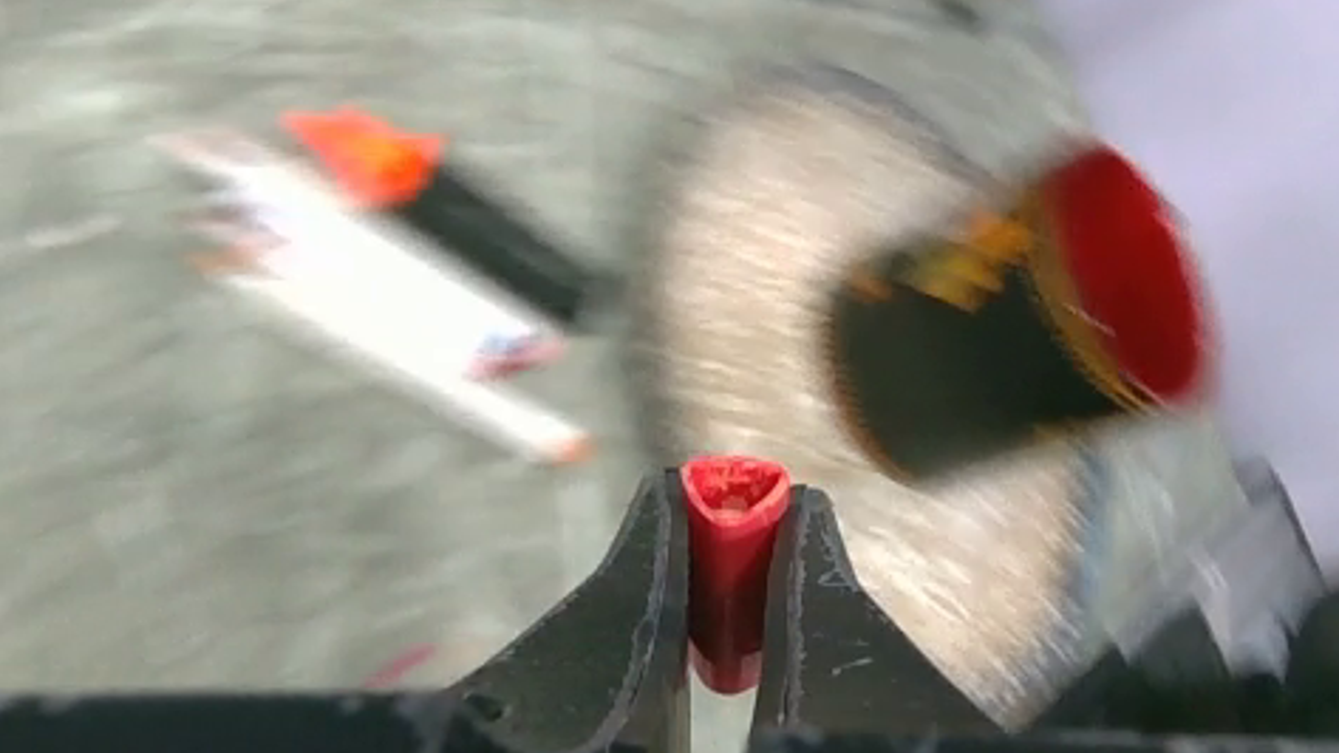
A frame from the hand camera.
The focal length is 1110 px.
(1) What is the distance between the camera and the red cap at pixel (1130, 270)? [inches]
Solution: 16.7 in
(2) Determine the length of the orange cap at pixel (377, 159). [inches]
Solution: 1.6 in
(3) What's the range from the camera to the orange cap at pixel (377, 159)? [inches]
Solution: 12.3 in
